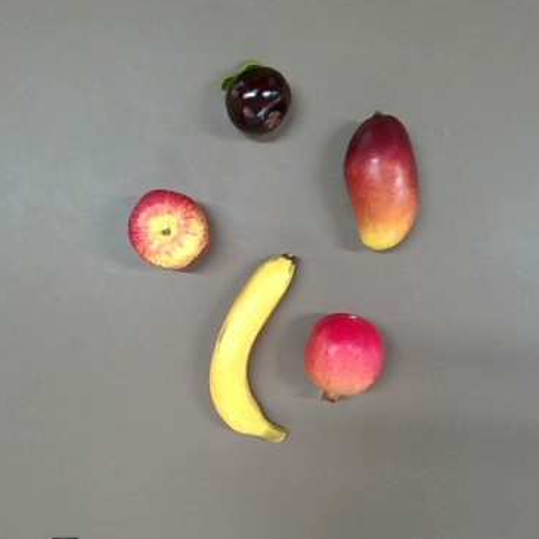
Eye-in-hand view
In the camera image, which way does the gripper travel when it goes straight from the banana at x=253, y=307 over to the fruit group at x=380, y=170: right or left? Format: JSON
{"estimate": "right"}
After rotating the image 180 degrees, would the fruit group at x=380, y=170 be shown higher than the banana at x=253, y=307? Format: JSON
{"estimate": "no"}
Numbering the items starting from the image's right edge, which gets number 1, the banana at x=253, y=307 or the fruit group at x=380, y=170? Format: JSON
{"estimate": "the fruit group"}
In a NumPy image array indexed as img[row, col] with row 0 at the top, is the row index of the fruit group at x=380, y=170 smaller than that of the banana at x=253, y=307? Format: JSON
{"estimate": "yes"}
